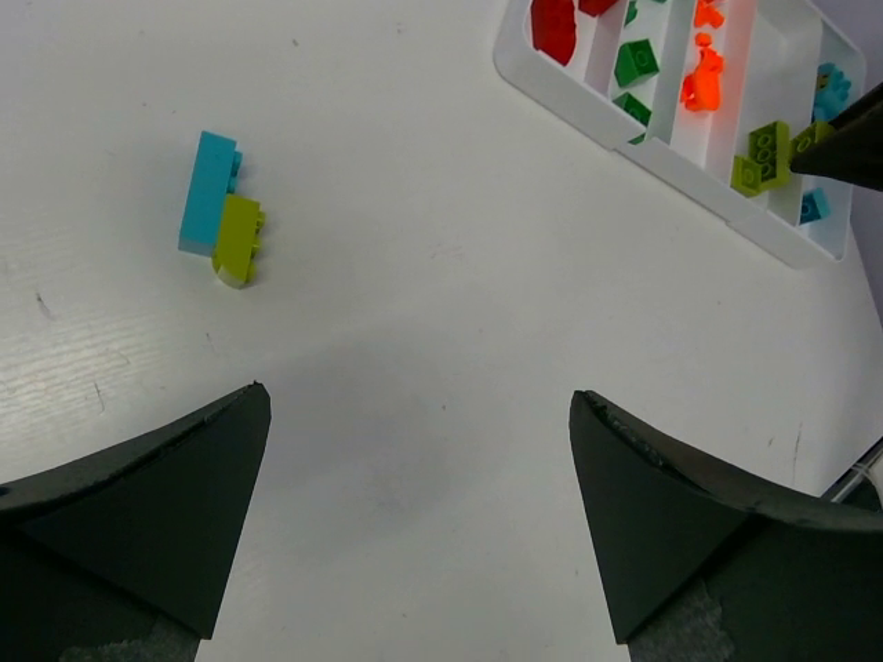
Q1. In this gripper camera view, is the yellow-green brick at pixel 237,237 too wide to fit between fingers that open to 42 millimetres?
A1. No.

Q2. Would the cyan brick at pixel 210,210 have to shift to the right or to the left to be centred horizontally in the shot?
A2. Right.

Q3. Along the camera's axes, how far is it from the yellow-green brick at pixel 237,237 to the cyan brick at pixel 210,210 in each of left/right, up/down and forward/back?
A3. Left 14 millimetres, up 15 millimetres and back 5 millimetres.

